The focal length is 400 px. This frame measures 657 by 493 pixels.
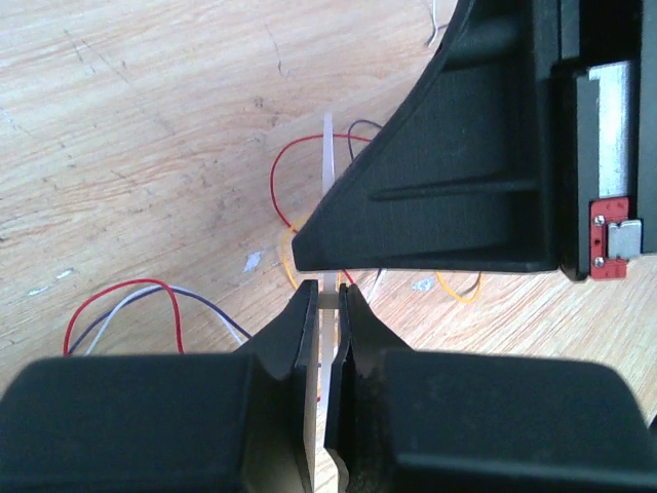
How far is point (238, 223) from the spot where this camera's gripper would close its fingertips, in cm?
13.0

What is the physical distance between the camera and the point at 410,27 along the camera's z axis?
0.386 meters

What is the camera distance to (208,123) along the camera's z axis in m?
0.290

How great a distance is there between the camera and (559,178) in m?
0.099

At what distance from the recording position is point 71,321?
0.217 m

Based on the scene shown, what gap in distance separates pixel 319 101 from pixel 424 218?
0.754 ft

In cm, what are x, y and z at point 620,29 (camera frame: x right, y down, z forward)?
(6.4, -4.8, 8.8)

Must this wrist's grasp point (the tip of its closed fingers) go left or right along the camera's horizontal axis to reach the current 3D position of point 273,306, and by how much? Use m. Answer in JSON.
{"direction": "left", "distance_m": 0.027}

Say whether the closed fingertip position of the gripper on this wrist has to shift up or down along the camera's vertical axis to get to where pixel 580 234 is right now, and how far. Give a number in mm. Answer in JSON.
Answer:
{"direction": "up", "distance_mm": 21}

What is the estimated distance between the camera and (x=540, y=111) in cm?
9.6

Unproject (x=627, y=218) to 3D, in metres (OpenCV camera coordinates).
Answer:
(0.068, -0.007, 0.090)

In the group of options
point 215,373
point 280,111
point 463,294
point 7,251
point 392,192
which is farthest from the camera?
point 280,111

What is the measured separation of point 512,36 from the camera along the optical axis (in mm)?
99

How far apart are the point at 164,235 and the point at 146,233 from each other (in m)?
0.011

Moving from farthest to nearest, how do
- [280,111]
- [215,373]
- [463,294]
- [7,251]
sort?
[280,111] > [463,294] > [7,251] > [215,373]

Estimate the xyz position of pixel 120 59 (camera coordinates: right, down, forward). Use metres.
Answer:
(-0.155, -0.140, 0.296)

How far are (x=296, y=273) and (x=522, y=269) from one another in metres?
0.167

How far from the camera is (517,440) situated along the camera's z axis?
0.030m

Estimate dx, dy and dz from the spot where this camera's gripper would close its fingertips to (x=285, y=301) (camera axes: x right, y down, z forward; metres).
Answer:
(-0.020, 0.015, 0.099)

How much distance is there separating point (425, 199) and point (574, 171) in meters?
0.041

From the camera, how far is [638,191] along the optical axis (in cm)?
8.7

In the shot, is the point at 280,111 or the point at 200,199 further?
the point at 280,111

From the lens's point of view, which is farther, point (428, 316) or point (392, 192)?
point (428, 316)

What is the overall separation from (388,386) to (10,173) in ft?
0.969

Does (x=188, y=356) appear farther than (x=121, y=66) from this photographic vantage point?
No

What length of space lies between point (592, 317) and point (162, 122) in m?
0.343

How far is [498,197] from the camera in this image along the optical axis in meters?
0.115
